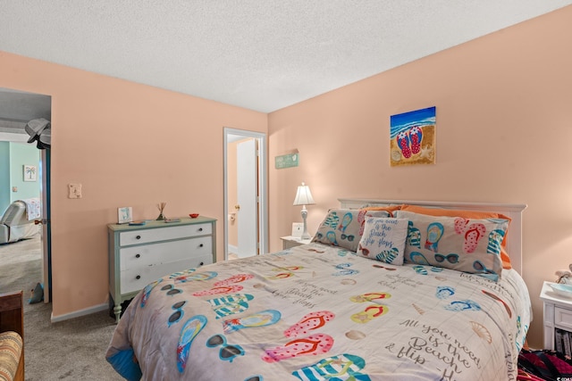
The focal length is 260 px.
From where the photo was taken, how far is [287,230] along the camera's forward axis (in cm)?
393

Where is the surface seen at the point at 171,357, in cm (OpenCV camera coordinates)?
(-46, 66, 104)

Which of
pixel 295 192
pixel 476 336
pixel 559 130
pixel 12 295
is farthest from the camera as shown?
pixel 295 192

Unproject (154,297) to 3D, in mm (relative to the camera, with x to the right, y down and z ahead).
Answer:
(-721, 586, 1436)

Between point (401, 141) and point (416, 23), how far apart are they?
1034 millimetres

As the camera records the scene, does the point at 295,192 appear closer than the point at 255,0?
No

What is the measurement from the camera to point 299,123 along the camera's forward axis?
3.72 m

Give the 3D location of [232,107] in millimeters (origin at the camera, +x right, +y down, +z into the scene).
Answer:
(-773, -1208, 3814)

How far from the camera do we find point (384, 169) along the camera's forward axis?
9.18ft

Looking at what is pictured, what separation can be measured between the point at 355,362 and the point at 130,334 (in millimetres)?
1309

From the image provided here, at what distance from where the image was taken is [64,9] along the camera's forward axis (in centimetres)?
177

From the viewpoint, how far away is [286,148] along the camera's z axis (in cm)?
394

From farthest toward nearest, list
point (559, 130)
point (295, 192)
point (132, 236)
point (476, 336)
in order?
point (295, 192), point (132, 236), point (559, 130), point (476, 336)

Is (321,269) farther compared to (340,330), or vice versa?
(321,269)

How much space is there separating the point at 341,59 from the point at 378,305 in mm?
2174

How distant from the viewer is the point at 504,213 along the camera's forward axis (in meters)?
2.00

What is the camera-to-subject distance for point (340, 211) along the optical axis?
8.48 ft

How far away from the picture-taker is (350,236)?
234 cm

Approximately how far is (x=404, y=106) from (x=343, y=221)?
1316 mm

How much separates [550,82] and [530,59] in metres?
0.23

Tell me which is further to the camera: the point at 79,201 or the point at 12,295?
the point at 79,201

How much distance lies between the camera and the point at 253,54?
2.38m

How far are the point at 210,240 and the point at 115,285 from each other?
101cm
